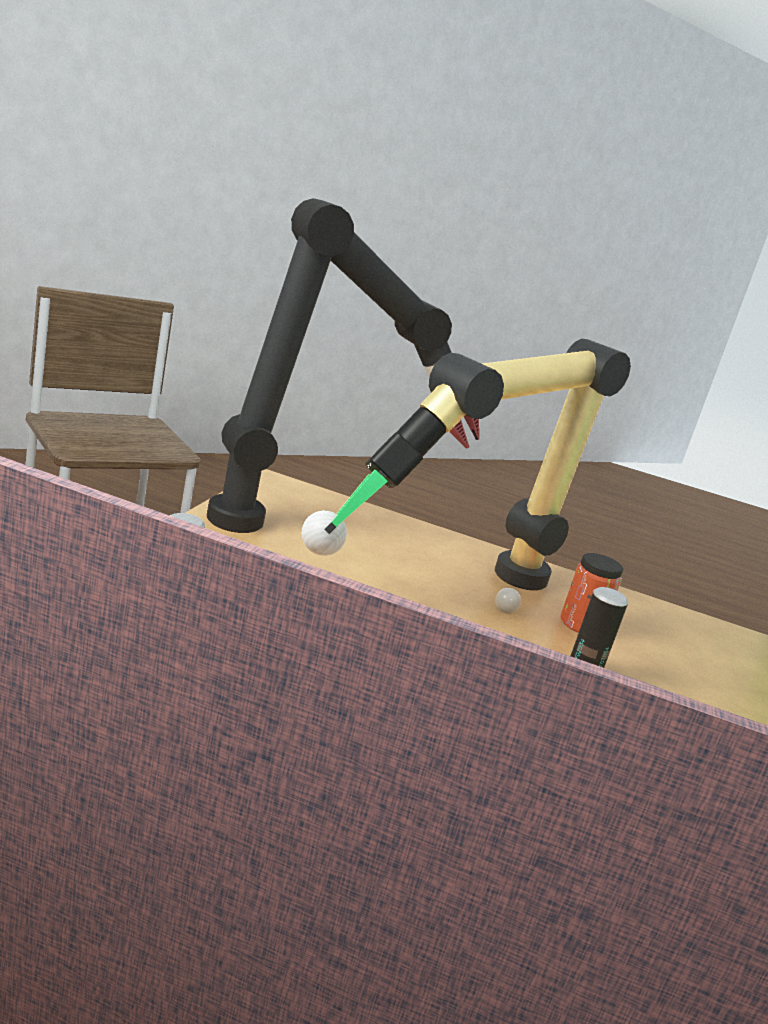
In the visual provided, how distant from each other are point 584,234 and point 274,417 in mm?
3844

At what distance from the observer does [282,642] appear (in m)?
0.949

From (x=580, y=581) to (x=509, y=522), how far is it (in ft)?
0.653

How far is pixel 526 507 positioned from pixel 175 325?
2.615 m

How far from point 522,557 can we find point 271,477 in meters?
0.560

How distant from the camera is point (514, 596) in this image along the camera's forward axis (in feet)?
4.688

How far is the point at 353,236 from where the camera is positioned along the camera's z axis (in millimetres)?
1366

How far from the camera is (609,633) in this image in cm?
127.2

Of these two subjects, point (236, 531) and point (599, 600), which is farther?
point (236, 531)

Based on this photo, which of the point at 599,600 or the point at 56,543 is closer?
the point at 56,543

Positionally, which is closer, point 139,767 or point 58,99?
point 139,767

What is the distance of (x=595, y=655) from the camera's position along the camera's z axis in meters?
1.285

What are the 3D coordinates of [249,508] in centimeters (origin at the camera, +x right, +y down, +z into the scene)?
(-23.6, -0.6, 151.2)

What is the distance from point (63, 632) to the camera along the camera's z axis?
103.5 centimetres

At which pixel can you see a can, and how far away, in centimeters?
[600, 626], 126.9 centimeters

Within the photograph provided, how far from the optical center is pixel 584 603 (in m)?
1.421

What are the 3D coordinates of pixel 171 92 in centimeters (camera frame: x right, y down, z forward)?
(-82.6, -163.1, 334.9)

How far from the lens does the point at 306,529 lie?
4.094 feet

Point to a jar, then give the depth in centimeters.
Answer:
(585, 583), 141.5 centimeters
